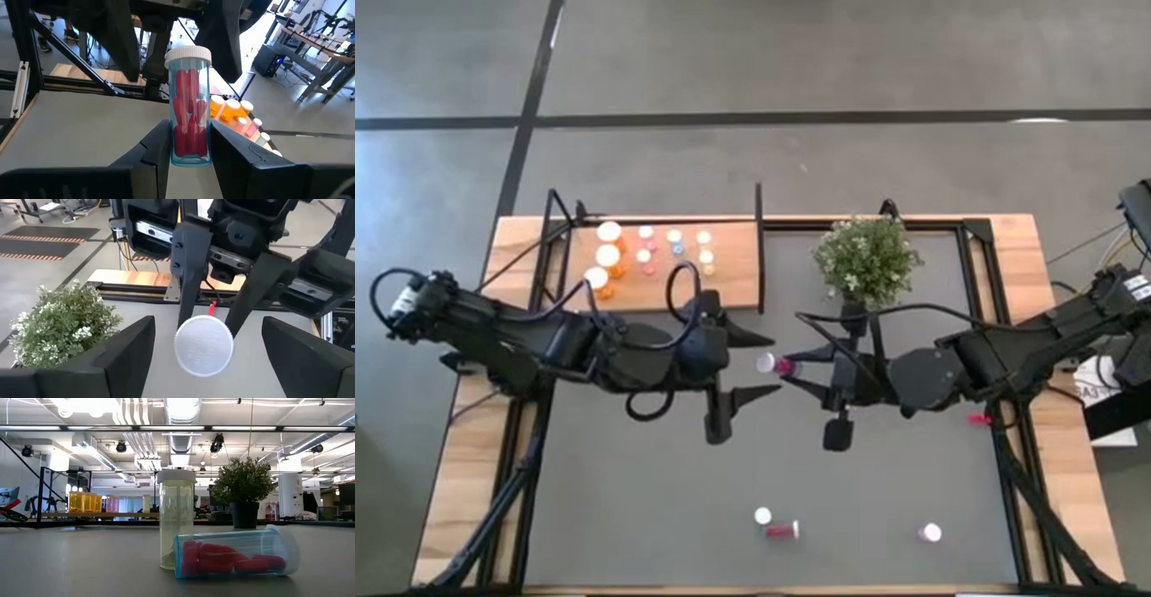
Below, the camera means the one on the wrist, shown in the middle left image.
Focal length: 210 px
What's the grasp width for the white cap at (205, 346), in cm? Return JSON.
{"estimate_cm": 2.7}
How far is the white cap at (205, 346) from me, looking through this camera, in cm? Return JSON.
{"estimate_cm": 9.5}
